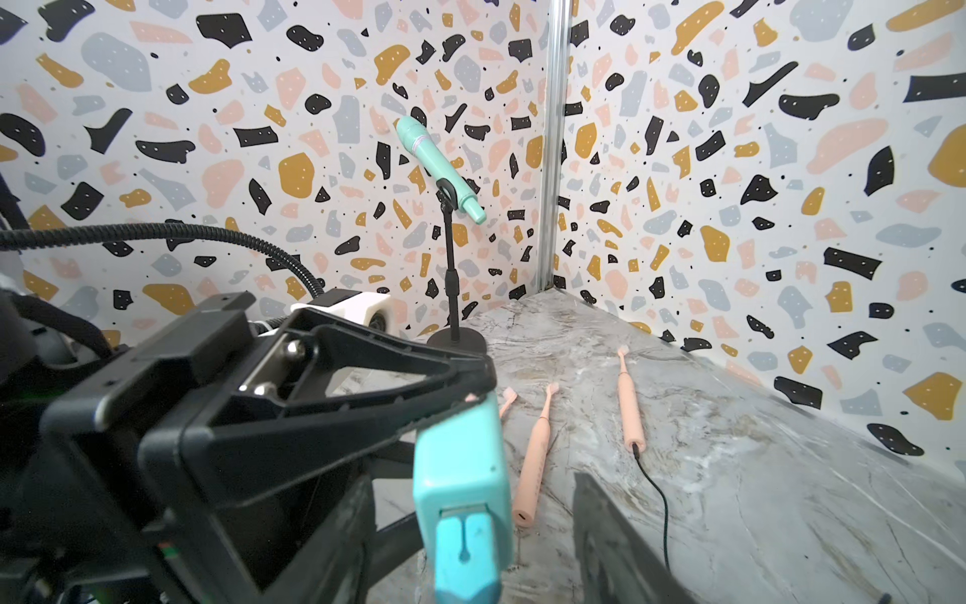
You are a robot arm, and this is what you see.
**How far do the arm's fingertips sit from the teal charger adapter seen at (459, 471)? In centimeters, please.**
Something like 1.4 cm.

